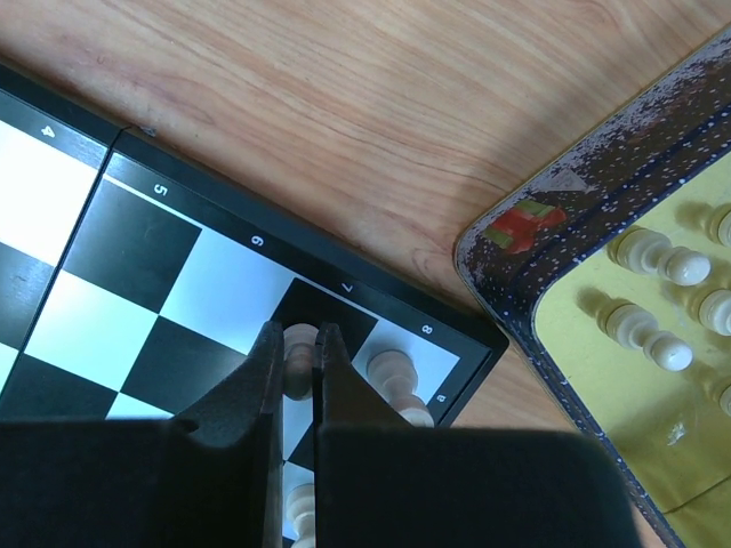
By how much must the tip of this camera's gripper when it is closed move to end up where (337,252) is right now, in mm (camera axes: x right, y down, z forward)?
(9, -25, 6)

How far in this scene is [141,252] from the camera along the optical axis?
0.465 feet

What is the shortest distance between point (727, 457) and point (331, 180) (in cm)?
21.1

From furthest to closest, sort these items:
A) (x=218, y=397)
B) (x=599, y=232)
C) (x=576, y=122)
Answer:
(x=576, y=122) → (x=599, y=232) → (x=218, y=397)

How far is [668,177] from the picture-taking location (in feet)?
0.402

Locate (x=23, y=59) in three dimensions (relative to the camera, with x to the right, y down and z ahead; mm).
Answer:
(-100, -63, 134)

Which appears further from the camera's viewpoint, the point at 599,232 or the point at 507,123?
the point at 507,123

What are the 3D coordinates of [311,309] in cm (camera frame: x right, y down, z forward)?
(-1.8, 1.1, 15.7)

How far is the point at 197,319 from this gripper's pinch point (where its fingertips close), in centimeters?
3.6

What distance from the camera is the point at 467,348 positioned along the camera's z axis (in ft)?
0.562

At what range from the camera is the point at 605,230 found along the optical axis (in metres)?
0.123

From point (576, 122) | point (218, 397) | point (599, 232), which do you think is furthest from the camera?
point (576, 122)

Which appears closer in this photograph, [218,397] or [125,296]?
[218,397]

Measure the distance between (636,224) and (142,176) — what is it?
16.7 centimetres

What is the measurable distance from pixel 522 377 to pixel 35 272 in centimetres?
17.6

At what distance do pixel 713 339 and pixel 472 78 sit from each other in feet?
0.472

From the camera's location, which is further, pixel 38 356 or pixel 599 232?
pixel 38 356

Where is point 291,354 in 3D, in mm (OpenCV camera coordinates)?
(-18, 19, 117)

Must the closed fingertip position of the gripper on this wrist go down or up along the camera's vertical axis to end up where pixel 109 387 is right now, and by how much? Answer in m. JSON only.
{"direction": "down", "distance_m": 0.019}

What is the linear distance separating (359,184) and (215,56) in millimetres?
59

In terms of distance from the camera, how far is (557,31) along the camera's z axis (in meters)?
0.157

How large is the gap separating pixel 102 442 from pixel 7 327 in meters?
0.144

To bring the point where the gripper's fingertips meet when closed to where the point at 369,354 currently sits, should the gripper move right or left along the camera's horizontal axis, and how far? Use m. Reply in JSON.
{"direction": "right", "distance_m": 0.019}

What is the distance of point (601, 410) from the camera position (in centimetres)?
20.8

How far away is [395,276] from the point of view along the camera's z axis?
16.0 cm

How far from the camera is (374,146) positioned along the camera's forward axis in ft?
0.524

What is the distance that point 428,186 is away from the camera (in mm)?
167
